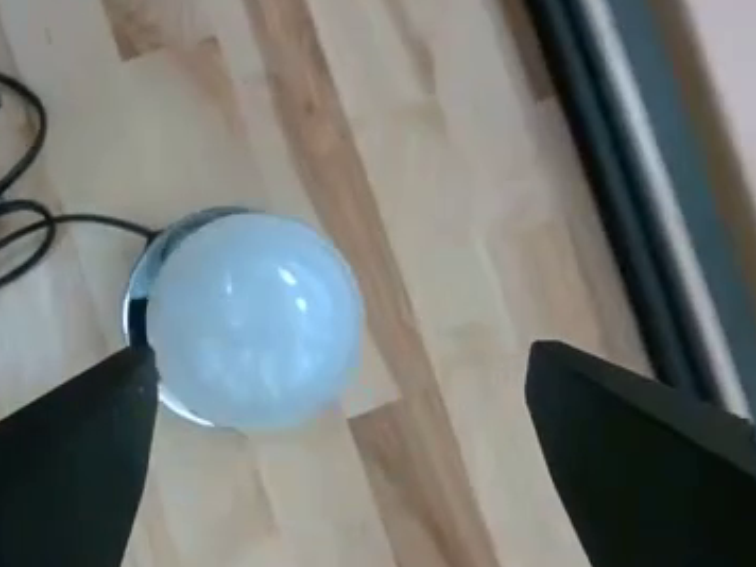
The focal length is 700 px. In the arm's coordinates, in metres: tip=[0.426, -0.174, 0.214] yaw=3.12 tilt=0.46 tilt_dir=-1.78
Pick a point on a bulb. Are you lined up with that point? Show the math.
Bulb: pixel (253, 296)
Going straight down, the gripper lands at: (314, 351)
Gap right in the picture ≈ -0.016 m
Gap up in the picture ≈ 0.014 m
Picture right, in the arm's axes = (cos(yaw), sin(yaw)) = (cos(3.12), sin(3.12)) = (-1.000, 0.022)
Picture up, in the arm's axes = (-sin(yaw), cos(yaw)) = (-0.022, -1.000)
Move = gap right × picture right + gap up × picture up = -0.016 × (-1.000, 0.022) + 0.014 × (-0.022, -1.000) = (0.016, -0.014) m
Target = tip + move = (0.426, -0.174) + (0.016, -0.014) = (0.442, -0.188) m
Distance to move = √(0.016² + (-0.014)²) = 0.021 m
Lined up (within 0.02 m)? 0.021 ≥ 0.02, so no
